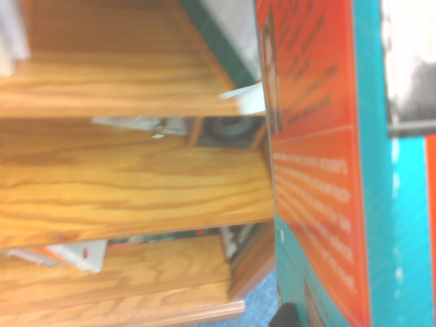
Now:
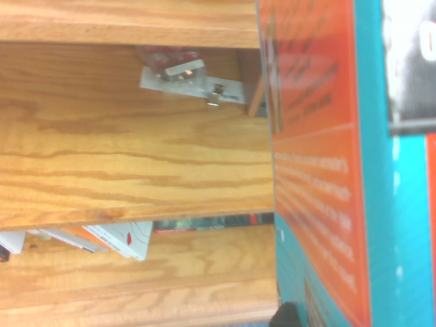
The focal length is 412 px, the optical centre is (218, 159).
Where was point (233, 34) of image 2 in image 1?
[160, 108]
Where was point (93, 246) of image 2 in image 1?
[51, 261]
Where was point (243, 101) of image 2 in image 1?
[185, 132]
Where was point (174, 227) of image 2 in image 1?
[127, 241]
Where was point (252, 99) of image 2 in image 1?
[192, 131]
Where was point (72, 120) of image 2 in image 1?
[32, 153]
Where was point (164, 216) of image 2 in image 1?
[116, 235]
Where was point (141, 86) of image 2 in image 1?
[93, 121]
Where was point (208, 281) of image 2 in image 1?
[159, 288]
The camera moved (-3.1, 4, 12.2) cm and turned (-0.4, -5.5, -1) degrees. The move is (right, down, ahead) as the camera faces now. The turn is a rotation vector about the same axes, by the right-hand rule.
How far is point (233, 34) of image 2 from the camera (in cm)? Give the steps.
Match in image 1: (160, 108)
Lens distortion: small
Without the rotation = (160, 108) rotated by (0.4, 5.5, 1) degrees = (201, 105)
Disparity in y = 105 − 34 = 71 px
Pixels from centre = 105 − 159 = -54 px
Depth = (focal length × move down − pixels from centre × move ahead) ÷ disparity = (412 × 4 − (-54) × 12.2) ÷ 71 = (1648 − (-658.8)) ÷ 71 = 2306.8 ÷ 71 = 32.5 cm
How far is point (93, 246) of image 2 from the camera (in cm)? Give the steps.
Match in image 1: (51, 261)
Lens distortion: small
Without the rotation = (51, 261) rotated by (0.4, 5.5, 1) degrees = (94, 252)
Disparity in y = 252 − 246 = 6 px, too small to triangulate
Estimated depth ≈ 89.1 cm
